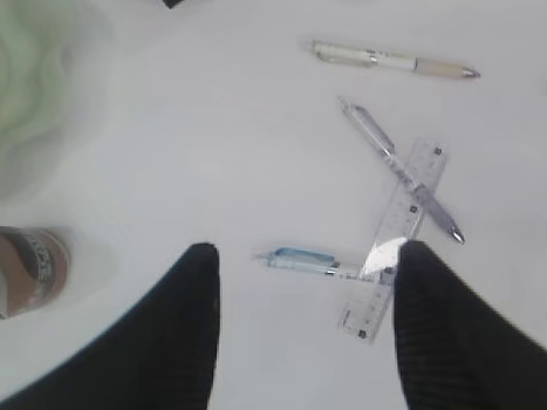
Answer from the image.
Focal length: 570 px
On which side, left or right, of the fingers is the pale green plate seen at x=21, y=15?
Easy: left.

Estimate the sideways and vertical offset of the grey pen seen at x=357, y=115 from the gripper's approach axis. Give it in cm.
Move the gripper 4.3 centimetres to the right and 7.6 centimetres down.

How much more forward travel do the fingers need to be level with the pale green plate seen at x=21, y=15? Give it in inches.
13.3 inches more.

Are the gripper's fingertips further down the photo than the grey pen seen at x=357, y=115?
Yes.

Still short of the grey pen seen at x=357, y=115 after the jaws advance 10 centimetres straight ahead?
yes

